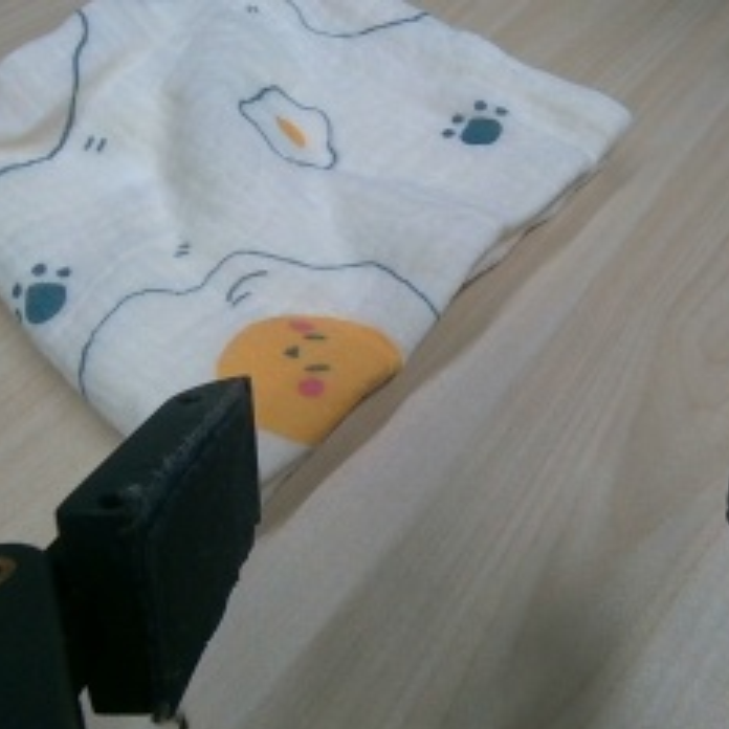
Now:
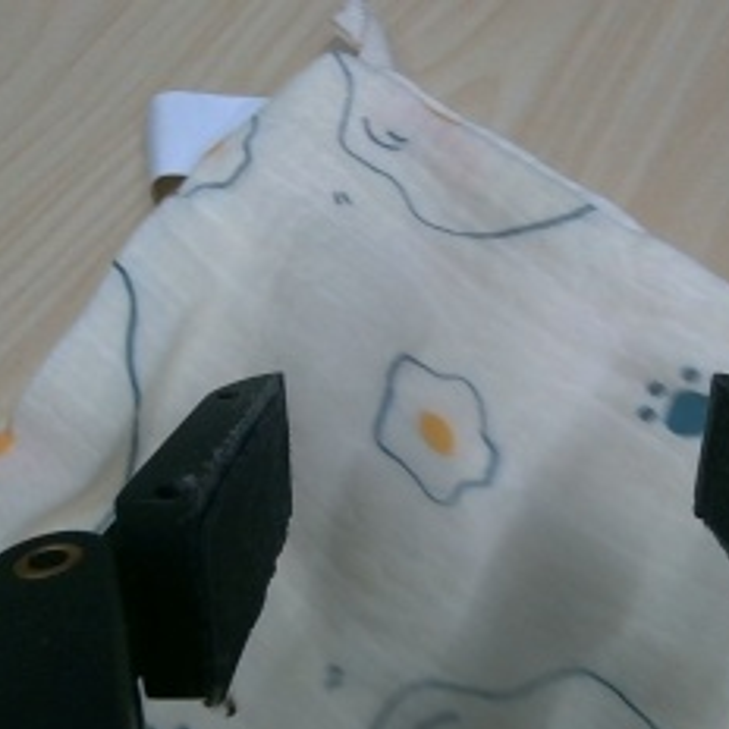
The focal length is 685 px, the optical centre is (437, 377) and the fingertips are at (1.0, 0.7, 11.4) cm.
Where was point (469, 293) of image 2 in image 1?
[334, 65]
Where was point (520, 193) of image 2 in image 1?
[378, 7]
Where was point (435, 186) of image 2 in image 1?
[321, 8]
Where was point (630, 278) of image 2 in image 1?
[447, 53]
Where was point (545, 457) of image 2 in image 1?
[369, 154]
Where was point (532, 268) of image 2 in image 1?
[381, 51]
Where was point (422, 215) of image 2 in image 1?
[310, 25]
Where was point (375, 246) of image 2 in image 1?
[271, 36]
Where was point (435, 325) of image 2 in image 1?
[306, 80]
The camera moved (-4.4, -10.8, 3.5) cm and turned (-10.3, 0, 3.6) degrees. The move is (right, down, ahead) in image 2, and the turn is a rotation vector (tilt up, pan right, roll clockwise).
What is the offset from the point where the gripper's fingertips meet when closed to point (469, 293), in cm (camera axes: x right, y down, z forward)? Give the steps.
Match in image 1: (334, 65)
Lens distortion: small
With the camera's turn undone = (334, 65) rotated by (10.3, 0, -3.6) degrees = (297, -91)
Shift in y = -91 - 293 = -384 px
Pixels from centre = -91 - 377 = -468 px
Depth = (focal length × move down - pixels from centre × move ahead) / shift = (685 × (-10.8) - (-468) × 3.5) / (-384) = (-7398 - (-1638)) / (-384) = -5760 / (-384) = 15.0 cm
Right of the camera = (x - centre x) × depth / focal length = (469 - 437) × 15.0 / 685 = 0.7 cm
Down from the camera = (y - centre y) × depth / focal length = (293 - 377) × 15.0 / 685 = -1.8 cm
From the fingertips = (right, down, depth) - fingertips = (0.7, -1.8, 15.0) - (1.0, 0.7, 11.4) = (-0.3, -2.5, 3.6) cm
Would closing now pinch that exact spot? no
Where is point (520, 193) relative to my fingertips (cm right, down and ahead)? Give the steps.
Match in image 1: (378, 7)
Lens distortion: small
With the camera's turn undone = (378, 7) rotated by (10.3, 0, -3.6) degrees = (340, -166)
Shift in y = -166 - 193 = -359 px
Pixels from centre = -166 - 377 = -543 px
Depth = (focal length × move down - pixels from centre × move ahead) / shift = (685 × (-10.8) - (-543) × 3.5) / (-359) = (-7398 - (-1900.5)) / (-359) = -5497.5 / (-359) = 15.3 cm
Right of the camera = (x - centre x) × depth / focal length = (520 - 437) × 15.3 / 685 = 1.9 cm
Down from the camera = (y - centre y) × depth / focal length = (193 - 377) × 15.3 / 685 = -4.1 cm
From the fingertips = (right, down, depth) - fingertips = (1.9, -4.1, 15.3) - (1.0, 0.7, 11.4) = (0.9, -4.8, 3.9) cm
Would closing now pinch that exact spot? no
